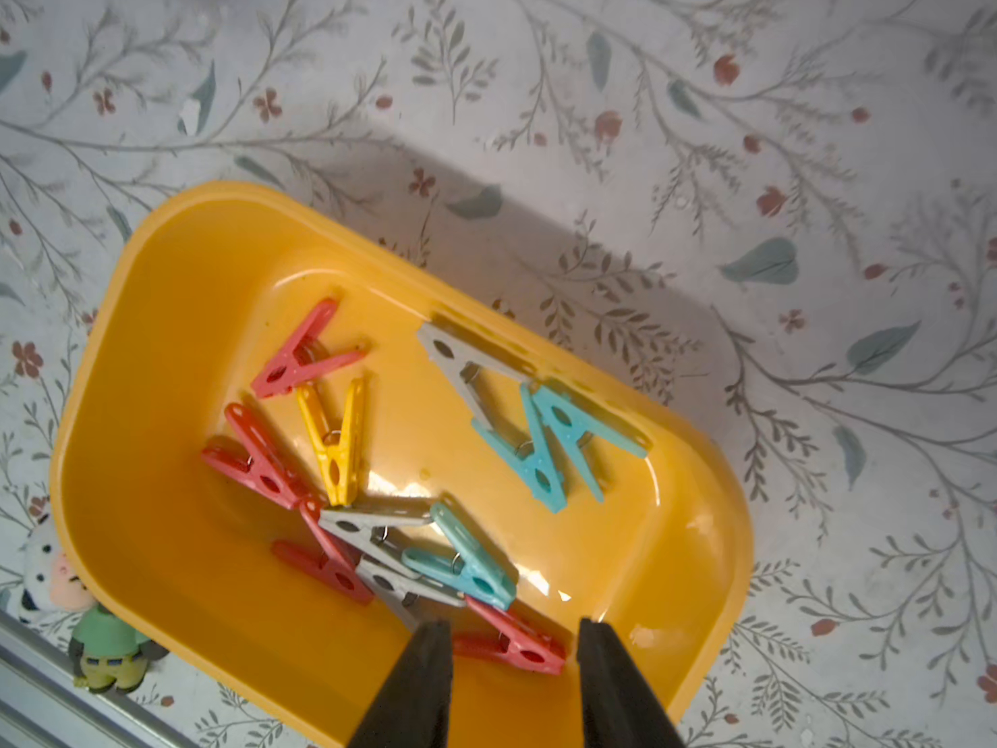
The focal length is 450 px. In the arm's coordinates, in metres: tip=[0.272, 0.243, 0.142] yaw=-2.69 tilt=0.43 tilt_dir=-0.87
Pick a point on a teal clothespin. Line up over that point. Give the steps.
Teal clothespin: pixel (533, 466)
Where the gripper would land: (542, 499)
Offset right in the image ≈ -0.004 m
Offset up in the image ≈ 0.014 m
Image right, in the arm's axes = (cos(yaw), sin(yaw)) = (cos(-2.69), sin(-2.69)) = (-0.900, -0.436)
Image up, in the arm's axes = (-sin(yaw), cos(yaw)) = (0.436, -0.900)
Move = offset right × image right + offset up × image up = -0.004 × (-0.900, -0.436) + 0.014 × (0.436, -0.900) = (0.010, -0.011) m
New position = tip + move = (0.272, 0.243) + (0.010, -0.011) = (0.282, 0.232) m
Distance to move = √(0.010² + (-0.011)²) = 0.015 m
Lined up before moving (within 0.02 m)? 0.015 < 0.02, so yes
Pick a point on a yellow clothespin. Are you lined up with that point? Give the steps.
Yellow clothespin: pixel (336, 444)
Where the gripper would land: (542, 499)
Offset right in the image ≈ -0.099 m
Offset up in the image ≈ 0.021 m
Image right, in the arm's axes = (cos(yaw), sin(yaw)) = (cos(-2.69), sin(-2.69)) = (-0.900, -0.436)
Image up, in the arm's axes = (-sin(yaw), cos(yaw)) = (0.436, -0.900)
Move = offset right × image right + offset up × image up = -0.099 × (-0.900, -0.436) + 0.021 × (0.436, -0.900) = (0.098, 0.024) m
New position = tip + move = (0.272, 0.243) + (0.098, 0.024) = (0.370, 0.267) m
Distance to move = √(0.098² + 0.024²) = 0.101 m
Lined up (within 0.02 m)? 0.101 ≥ 0.02, so no
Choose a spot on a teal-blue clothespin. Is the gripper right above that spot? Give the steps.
Teal-blue clothespin: pixel (479, 579)
Where the gripper would land: (542, 499)
Offset right in the image ≈ -0.030 m
Offset up in the image ≈ -0.040 m
Image right, in the arm's axes = (cos(yaw), sin(yaw)) = (cos(-2.69), sin(-2.69)) = (-0.900, -0.436)
Image up, in the arm's axes = (-sin(yaw), cos(yaw)) = (0.436, -0.900)
Move = offset right × image right + offset up × image up = -0.030 × (-0.900, -0.436) + (-0.040) × (0.436, -0.900) = (0.010, 0.049) m
New position = tip + move = (0.272, 0.243) + (0.010, 0.049) = (0.282, 0.292) m
Distance to move = √(0.010² + 0.049²) = 0.050 m
Lined up (within 0.02 m)? 0.050 ≥ 0.02, so no
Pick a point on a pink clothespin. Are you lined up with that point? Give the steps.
Pink clothespin: pixel (291, 368)
Where the gripper would land: (542, 499)
Offset right in the image ≈ -0.119 m
Offset up in the image ≈ 0.054 m
Image right, in the arm's axes = (cos(yaw), sin(yaw)) = (cos(-2.69), sin(-2.69)) = (-0.900, -0.436)
Image up, in the arm's axes = (-sin(yaw), cos(yaw)) = (0.436, -0.900)
Move = offset right × image right + offset up × image up = -0.119 × (-0.900, -0.436) + 0.054 × (0.436, -0.900) = (0.131, 0.003) m
New position = tip + move = (0.272, 0.243) + (0.131, 0.003) = (0.403, 0.246) m
Distance to move = √(0.131² + 0.003²) = 0.131 m
Lined up (within 0.02 m)? 0.131 ≥ 0.02, so no
